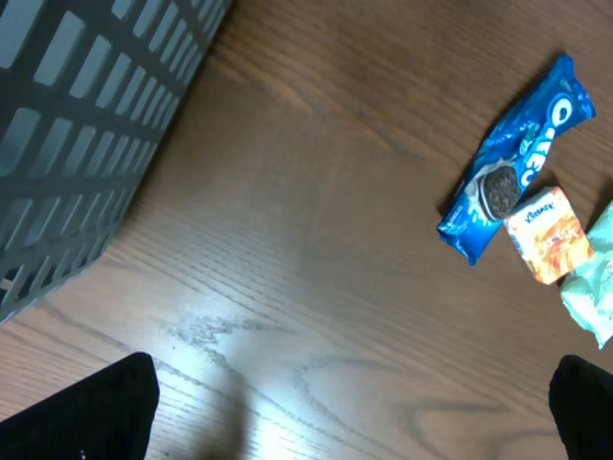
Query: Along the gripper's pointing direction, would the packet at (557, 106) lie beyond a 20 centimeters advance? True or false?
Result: True.
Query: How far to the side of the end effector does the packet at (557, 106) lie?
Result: Something like 17.1 centimeters to the right.
